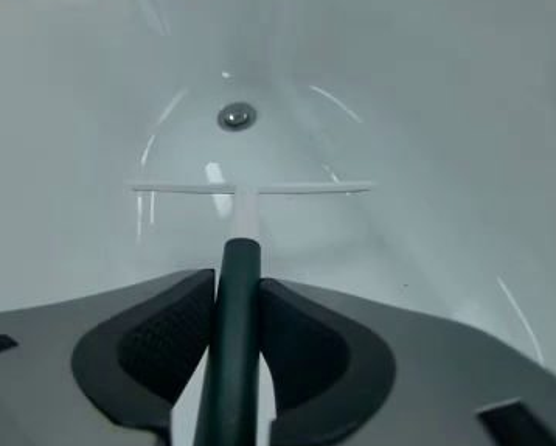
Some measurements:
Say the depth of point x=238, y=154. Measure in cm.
34.3 cm

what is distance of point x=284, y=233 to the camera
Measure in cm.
30.6 cm

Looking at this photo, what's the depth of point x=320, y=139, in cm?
34.4 cm

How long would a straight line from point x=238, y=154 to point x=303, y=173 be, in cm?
10.3 cm

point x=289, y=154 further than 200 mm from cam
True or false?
true

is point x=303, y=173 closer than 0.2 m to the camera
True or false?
false

